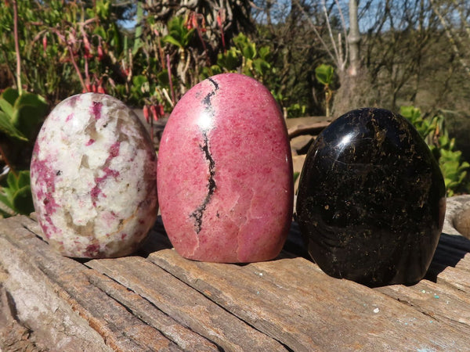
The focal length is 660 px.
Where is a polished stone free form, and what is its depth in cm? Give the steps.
Position in the image: (226, 172)
Opposite edges: (225, 73), (226, 261)
Apparent size = √((226 - 225)² + (261 - 73)²) = 188 px
Actual size ≈ 12.9 cm
Distance = focal length × actual size / apparent size = 660 × 12.9 / 188 = 45.3 cm
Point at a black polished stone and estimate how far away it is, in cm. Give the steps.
Position in the image: (371, 199)
Opposite edges: (362, 109), (379, 284)
Apparent size = √((379 - 362)² + (284 - 109)²) = 176 px
Actual size ≈ 11.3 cm
Distance = focal length × actual size / apparent size = 660 × 11.3 / 176 = 42.4 cm
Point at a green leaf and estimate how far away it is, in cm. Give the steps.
Position in the image: (29, 113)
Opposite edges: (23, 134), (34, 94)
Apparent size = √((34 - 23)² + (134 - 94)²) = 41 px
Actual size ≈ 4.2 cm
Distance = focal length × actual size / apparent size = 660 × 4.2 / 41 = 67.6 cm
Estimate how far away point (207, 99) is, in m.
0.45
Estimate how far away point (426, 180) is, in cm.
42.1
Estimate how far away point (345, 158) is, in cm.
41.9
